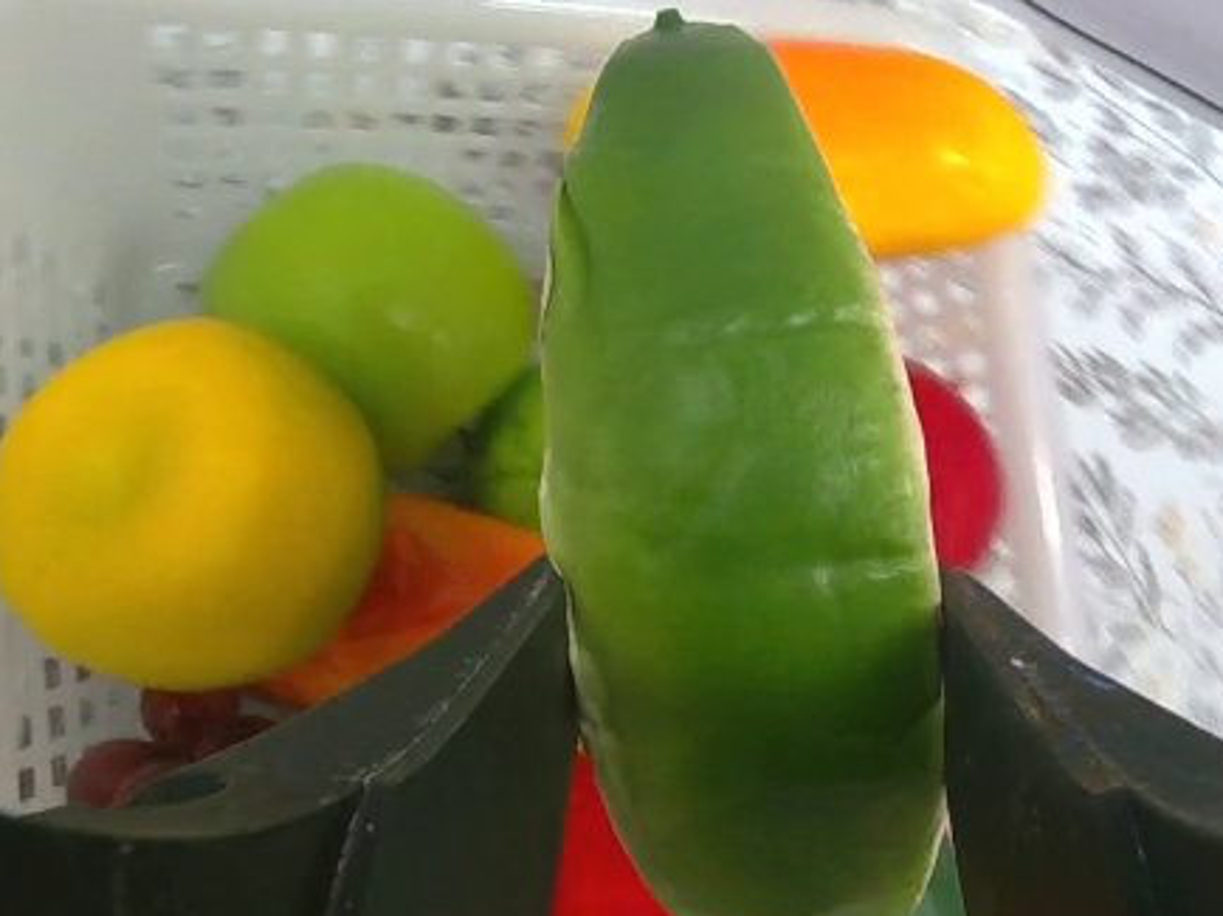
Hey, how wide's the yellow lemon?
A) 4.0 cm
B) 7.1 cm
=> B
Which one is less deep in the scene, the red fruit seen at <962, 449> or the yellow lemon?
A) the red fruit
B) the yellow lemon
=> B
